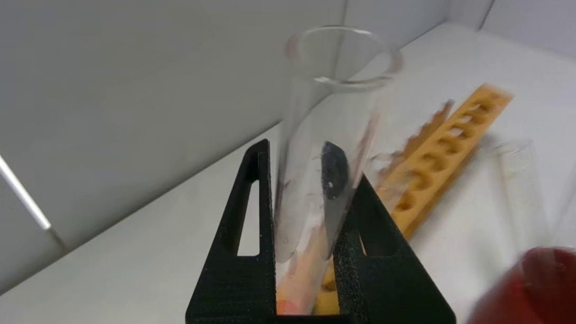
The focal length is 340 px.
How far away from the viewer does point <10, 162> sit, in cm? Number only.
24.1

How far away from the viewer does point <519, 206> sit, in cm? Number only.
38.5

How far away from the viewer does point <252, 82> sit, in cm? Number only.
40.3

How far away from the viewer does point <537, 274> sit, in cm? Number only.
23.6

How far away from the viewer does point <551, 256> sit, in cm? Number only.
23.9

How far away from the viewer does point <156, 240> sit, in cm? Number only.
32.5

